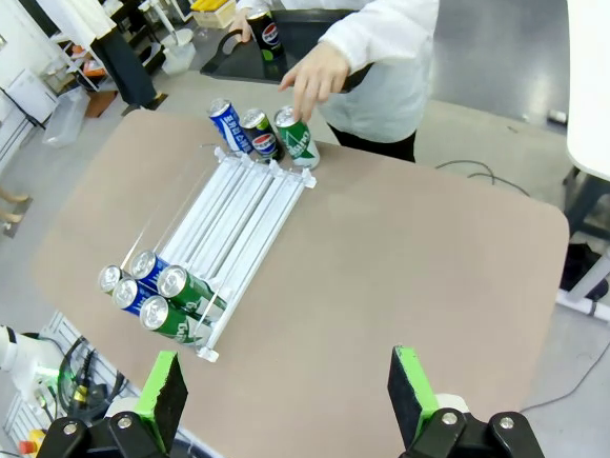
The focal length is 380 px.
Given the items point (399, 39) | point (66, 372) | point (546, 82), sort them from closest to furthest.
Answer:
1. point (399, 39)
2. point (66, 372)
3. point (546, 82)

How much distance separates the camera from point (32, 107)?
314.7 cm

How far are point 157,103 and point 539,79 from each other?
2587mm

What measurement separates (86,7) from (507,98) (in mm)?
2460

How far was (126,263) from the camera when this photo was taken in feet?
2.52

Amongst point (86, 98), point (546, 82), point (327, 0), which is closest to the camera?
point (327, 0)

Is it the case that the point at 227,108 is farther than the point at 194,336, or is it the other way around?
the point at 227,108

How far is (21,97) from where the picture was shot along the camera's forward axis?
299.3 cm

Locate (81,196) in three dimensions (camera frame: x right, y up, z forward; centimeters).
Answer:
(-62.4, 9.4, 94.5)

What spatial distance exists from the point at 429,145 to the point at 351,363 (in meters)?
1.48

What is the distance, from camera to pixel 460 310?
0.53 m

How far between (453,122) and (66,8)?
2273 mm

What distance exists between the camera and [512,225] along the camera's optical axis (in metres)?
0.57

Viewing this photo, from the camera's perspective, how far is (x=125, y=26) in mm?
2851

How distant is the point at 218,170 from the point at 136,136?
1.200ft

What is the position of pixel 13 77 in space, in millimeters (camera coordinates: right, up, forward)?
(-3096, 1644, 3010)

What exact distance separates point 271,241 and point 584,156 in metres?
0.62

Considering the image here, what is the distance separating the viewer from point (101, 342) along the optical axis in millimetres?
693

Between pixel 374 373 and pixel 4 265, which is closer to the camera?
pixel 374 373

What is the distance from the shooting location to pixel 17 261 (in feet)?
7.85

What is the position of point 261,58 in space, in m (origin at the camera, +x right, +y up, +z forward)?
(-0.098, 0.390, 0.815)

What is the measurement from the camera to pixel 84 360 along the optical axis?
0.84 meters

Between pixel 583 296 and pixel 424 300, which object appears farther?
pixel 583 296
